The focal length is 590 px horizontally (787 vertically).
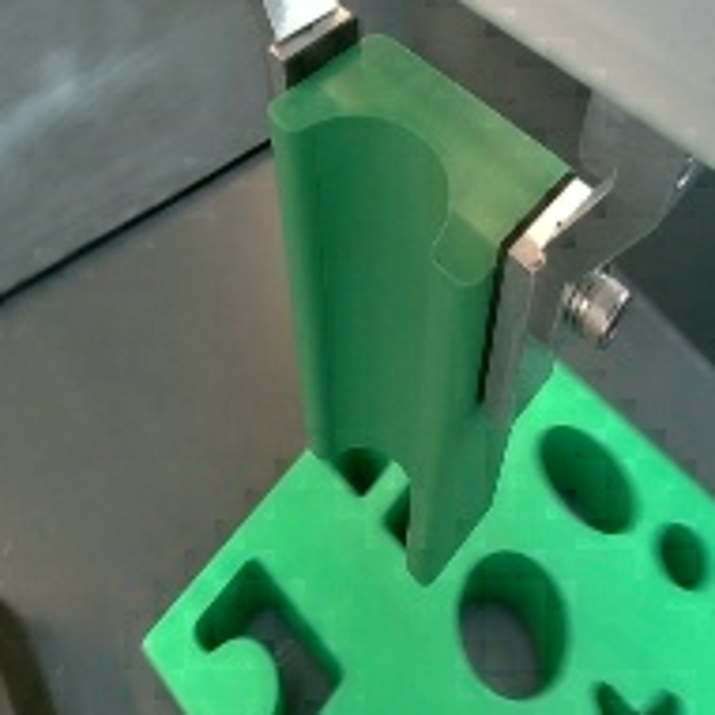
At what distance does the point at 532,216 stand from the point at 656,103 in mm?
42

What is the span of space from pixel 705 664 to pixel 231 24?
1.461 feet

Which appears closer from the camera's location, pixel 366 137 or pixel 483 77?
pixel 366 137

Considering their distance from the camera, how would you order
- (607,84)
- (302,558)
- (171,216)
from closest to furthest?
(607,84)
(302,558)
(171,216)

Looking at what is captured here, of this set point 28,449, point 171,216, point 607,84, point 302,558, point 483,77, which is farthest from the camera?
point 483,77

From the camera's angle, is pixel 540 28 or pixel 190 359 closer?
pixel 540 28

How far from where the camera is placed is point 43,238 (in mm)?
414

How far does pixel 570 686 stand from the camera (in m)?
0.25

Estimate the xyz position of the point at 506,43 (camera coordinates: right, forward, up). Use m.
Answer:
(0.115, 0.458, 0.182)

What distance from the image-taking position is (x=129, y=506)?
1.124 ft

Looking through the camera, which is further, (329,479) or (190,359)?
(190,359)

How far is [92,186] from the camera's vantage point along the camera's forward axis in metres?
0.43

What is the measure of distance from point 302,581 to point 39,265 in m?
0.27

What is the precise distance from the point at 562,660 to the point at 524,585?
37 mm

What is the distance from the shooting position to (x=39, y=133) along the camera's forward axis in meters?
0.41

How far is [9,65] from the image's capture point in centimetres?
40.7

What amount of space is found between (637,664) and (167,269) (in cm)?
34.7

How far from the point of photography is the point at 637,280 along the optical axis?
0.42 metres

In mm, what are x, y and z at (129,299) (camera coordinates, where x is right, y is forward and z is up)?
(-156, 413, 30)

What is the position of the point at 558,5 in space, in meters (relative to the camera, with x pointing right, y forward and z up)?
(0.025, 0.074, 0.033)

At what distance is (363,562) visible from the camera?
275mm

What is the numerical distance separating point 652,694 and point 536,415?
0.11 meters

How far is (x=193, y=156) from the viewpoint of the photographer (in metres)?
0.46
